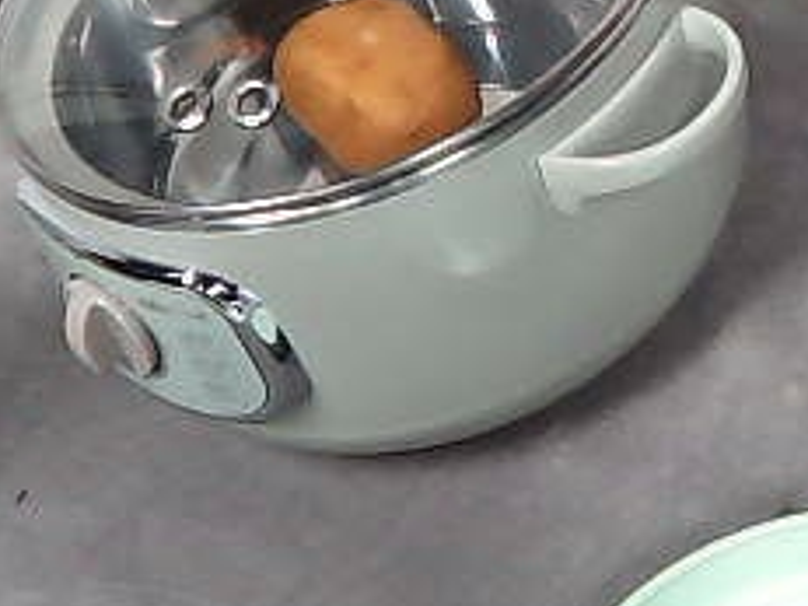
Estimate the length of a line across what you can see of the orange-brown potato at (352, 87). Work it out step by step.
True span ≈ 6.2 cm
Edges: (294, 117), (450, 38)
Apparent span = √((450 - 294)² + (117 - 38)²) = 175 px
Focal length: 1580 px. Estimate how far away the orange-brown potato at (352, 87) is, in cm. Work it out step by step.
Depth = focal length × true span / apparent span = 1580 × 6.2 / 175 = 56.0 cm
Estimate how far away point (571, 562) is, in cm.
49.6
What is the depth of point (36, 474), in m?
0.585
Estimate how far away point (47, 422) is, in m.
0.601
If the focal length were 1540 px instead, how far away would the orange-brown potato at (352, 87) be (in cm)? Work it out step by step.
Depth = focal length × true span / apparent span = 1540 × 6.2 / 175 = 54.6 cm
